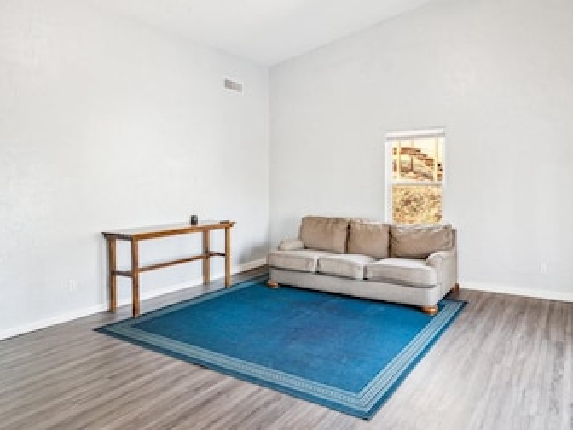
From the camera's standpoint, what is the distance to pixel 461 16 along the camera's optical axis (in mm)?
4353

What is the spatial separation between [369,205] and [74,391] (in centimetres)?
369

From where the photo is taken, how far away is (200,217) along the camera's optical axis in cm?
560

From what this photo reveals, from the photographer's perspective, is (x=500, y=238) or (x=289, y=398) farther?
(x=500, y=238)

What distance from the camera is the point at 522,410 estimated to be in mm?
2209

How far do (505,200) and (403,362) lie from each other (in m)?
2.48

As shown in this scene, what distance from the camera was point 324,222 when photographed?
17.6 ft

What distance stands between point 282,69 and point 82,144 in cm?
308

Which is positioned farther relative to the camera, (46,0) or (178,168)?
(178,168)

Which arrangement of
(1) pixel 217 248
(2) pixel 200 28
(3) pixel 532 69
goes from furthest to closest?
(1) pixel 217 248 → (2) pixel 200 28 → (3) pixel 532 69

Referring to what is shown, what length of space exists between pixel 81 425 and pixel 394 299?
9.04 feet

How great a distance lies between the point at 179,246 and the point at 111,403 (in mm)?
2617

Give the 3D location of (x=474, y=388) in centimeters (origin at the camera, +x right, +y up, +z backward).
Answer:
(129, -117, -251)

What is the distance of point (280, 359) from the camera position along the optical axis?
3.18 metres

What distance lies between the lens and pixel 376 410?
241 cm

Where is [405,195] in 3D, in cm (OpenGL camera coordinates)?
(167, 27, -513)

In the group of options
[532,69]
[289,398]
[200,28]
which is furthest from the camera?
[200,28]

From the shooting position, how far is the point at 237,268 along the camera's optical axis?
612 cm

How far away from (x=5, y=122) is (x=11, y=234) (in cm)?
97

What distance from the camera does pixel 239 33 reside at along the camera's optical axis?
5.13 meters

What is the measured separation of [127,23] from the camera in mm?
4627

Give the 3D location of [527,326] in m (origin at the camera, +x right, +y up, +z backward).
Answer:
(2.28, -1.06, -3.35)
